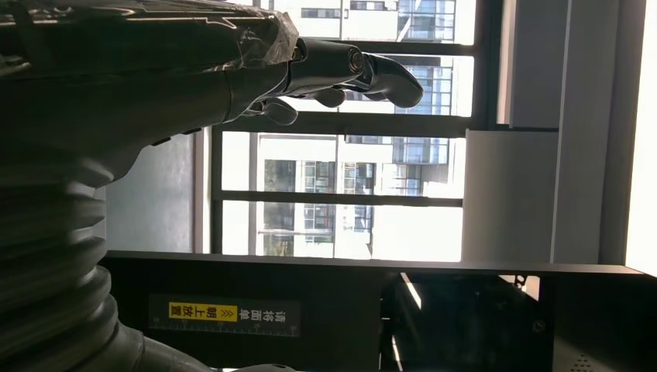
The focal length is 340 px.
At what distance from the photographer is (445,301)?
42.0 centimetres

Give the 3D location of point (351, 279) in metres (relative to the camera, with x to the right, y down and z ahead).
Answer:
(0.029, 0.123, 0.430)

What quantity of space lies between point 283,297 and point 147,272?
197 mm

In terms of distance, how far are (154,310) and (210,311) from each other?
8.4 cm

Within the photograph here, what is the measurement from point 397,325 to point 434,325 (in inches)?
1.79

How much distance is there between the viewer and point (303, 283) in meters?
0.436

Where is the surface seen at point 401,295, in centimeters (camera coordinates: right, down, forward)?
(9.2, 14.3, 42.4)

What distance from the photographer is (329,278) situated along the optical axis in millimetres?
432

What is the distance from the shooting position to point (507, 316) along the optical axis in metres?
0.414

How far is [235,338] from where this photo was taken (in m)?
0.450

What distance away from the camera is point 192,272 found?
45.3 cm

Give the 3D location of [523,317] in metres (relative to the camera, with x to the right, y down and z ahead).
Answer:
(0.242, 0.167, 0.413)

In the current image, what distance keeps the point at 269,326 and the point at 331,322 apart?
84 mm

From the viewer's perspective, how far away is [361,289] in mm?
429

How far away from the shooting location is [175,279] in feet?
1.501

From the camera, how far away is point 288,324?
0.439 metres

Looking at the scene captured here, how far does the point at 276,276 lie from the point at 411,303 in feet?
0.584

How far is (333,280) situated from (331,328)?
0.062 metres
